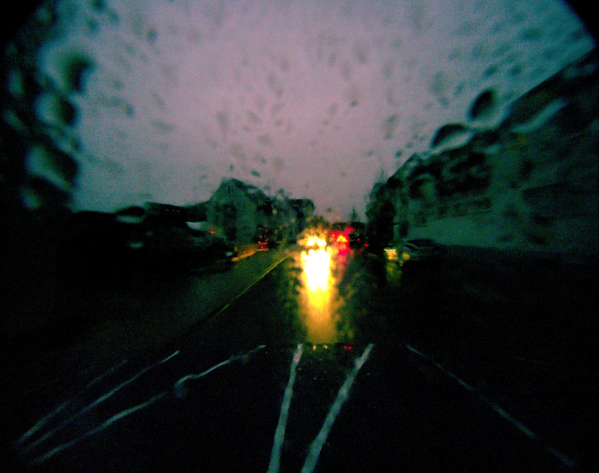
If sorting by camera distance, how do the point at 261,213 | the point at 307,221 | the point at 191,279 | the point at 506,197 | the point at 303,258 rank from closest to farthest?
the point at 191,279 → the point at 506,197 → the point at 303,258 → the point at 261,213 → the point at 307,221

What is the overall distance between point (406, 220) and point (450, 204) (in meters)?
7.25

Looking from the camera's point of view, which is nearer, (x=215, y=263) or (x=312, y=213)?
(x=215, y=263)

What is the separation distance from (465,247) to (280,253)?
14674 mm

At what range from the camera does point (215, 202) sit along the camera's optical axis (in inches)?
1604

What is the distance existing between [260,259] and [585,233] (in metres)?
15.3

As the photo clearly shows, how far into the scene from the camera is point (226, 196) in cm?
3996

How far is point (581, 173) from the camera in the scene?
24.0ft

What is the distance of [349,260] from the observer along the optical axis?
14.2 meters

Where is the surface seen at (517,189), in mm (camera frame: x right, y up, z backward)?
(9888, 2250, -9582)

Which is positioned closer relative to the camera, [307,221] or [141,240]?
[141,240]

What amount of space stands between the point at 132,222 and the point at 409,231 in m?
21.1

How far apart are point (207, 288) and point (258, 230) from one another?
3227 centimetres

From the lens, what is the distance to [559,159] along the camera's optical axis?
26.1 ft

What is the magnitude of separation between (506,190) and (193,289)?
47.0ft

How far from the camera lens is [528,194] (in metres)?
9.19

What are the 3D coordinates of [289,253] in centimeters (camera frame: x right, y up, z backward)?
(-111, -148, -2185)

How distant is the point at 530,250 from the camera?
9082 millimetres

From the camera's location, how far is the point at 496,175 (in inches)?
420

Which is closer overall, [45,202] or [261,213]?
[45,202]

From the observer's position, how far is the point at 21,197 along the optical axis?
8.36 ft

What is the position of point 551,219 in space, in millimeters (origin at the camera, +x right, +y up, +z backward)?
(9773, 767, -8209)

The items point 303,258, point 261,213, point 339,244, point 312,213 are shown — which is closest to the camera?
point 303,258
